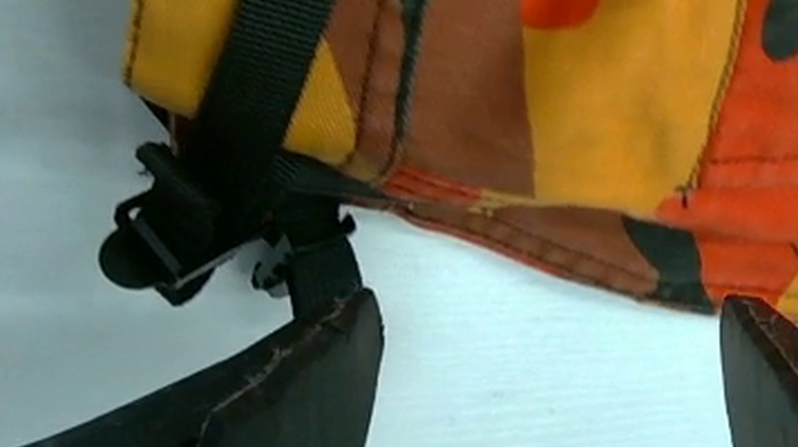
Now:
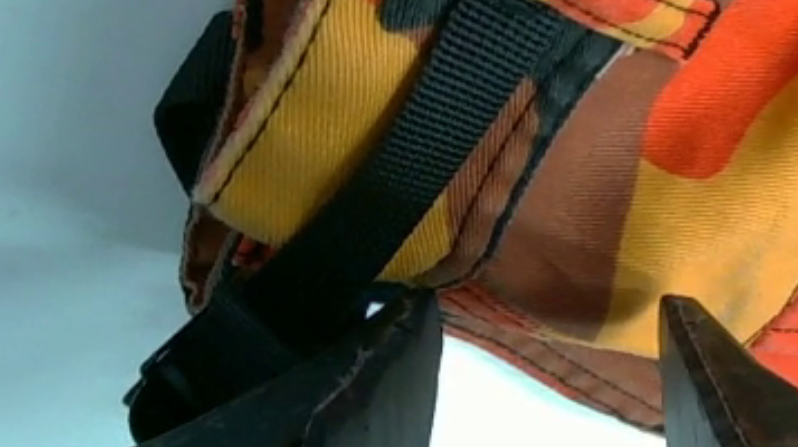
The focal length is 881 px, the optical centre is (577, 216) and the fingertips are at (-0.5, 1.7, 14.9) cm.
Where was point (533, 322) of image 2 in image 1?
[473, 188]
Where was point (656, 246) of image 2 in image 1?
[558, 96]
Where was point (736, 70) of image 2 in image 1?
out of view
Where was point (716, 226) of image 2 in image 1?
[605, 62]
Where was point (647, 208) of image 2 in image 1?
[539, 64]
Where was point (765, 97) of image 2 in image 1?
out of view
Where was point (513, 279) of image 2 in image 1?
[437, 153]
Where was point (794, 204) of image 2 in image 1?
[671, 27]
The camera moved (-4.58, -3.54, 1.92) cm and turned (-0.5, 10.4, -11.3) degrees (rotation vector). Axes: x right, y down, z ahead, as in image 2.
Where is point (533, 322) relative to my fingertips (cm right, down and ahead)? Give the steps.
Match in image 1: (473, 188)
Lens distortion: small
Corrected for the turn = (473, 188) rotated by (0.5, -10.4, 11.3) degrees = (315, 142)
Parallax in x = 315 - 533 = -218 px
Pixels from centre = 315 - 577 = -262 px
Depth = (focal length * move right - pixels from centre * move ahead) / parallax = (881 * (-4.58) - (-262) * 1.92) / (-218) = (-4034.98 - (-503.04)) / (-218) = -3531.94 / (-218) = 16.2 cm
Right of the camera = (x - centre x) * depth / focal length = (533 - 577) * 16.2 / 881 = -0.8 cm
Down from the camera = (y - centre y) * depth / focal length = (322 - 216) * 16.2 / 881 = 1.9 cm
Offset = (right, down, depth) - fingertips = (-0.8, 1.9, 16.2) - (-0.5, 1.7, 14.9) = (-0.3, 0.2, 1.3) cm
Between the fingers? maybe
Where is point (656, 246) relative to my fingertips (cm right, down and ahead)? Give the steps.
Match in image 1: (558, 96)
Lens distortion: small
Corrected for the turn = (558, 96) rotated by (0.5, -10.4, 11.3) degrees = (422, 69)
Parallax in x = 422 - 656 = -234 px
Pixels from centre = 422 - 577 = -155 px
Depth = (focal length * move right - pixels from centre * move ahead) / parallax = (881 * (-4.58) - (-155) * 1.92) / (-234) = (-4034.98 - (-297.6)) / (-234) = -3737.38 / (-234) = 16.0 cm
Right of the camera = (x - centre x) * depth / focal length = (656 - 577) * 16.0 / 881 = 1.4 cm
Down from the camera = (y - centre y) * depth / focal length = (246 - 216) * 16.0 / 881 = 0.5 cm
Offset = (right, down, depth) - fingertips = (1.4, 0.5, 16.0) - (-0.5, 1.7, 14.9) = (1.9, -1.2, 1.1) cm
Between the fingers? maybe
